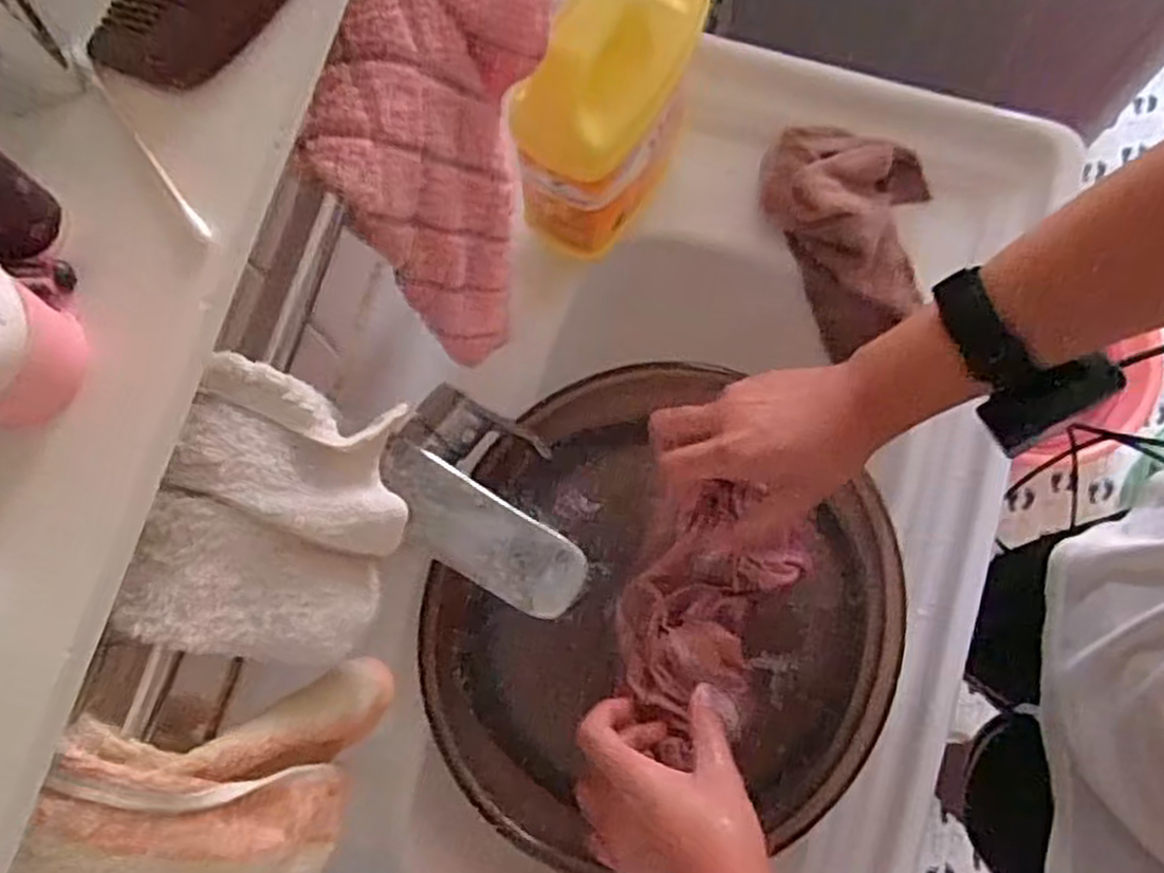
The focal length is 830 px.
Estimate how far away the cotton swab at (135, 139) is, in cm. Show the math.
Edge pixels: (76, 55), (210, 242)
Physical size ≈ 6.4 cm
Size in the image = √((210 - 76)² + (242 - 55)²) = 230 px
Distance from the camera = focal length · physical size / size in the image = 830 · 6.4 / 230 = 23.1 cm
